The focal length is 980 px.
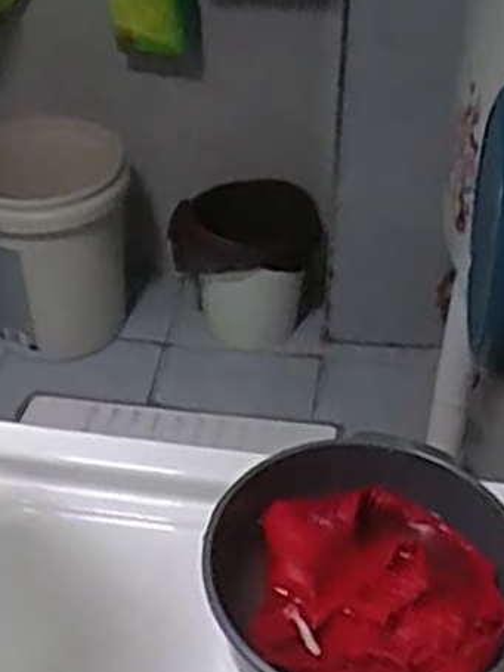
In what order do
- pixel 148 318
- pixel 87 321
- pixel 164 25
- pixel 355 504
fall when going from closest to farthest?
pixel 355 504, pixel 164 25, pixel 87 321, pixel 148 318

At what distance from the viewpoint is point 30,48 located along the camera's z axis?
65.67 inches

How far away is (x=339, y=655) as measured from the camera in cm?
49.6

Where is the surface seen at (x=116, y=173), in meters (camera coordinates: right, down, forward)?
(-0.233, -0.278, 1.664)

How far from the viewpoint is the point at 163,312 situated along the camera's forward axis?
1.891 m

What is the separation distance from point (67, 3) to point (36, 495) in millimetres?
1202

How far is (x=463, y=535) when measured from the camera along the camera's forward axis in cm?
54.5

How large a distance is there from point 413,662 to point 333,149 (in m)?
1.218

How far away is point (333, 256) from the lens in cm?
180.1

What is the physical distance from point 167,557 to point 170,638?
51 millimetres

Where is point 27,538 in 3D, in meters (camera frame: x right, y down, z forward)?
(-0.137, 0.123, 0.590)

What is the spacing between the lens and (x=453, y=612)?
511 mm

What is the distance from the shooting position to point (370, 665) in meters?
0.486

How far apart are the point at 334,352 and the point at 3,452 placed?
1322mm

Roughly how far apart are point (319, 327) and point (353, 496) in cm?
128.9

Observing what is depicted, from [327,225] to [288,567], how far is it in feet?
4.237

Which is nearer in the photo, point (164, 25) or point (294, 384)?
point (164, 25)

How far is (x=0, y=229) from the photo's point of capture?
1.626 m

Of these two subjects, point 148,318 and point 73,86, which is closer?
point 73,86

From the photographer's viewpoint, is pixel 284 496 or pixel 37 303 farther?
pixel 37 303

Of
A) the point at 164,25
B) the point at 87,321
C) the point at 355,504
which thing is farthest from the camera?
the point at 87,321

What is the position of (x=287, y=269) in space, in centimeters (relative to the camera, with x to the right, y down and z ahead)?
(6.4, -12.1, 179.7)

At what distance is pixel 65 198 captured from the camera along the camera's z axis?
5.484 feet
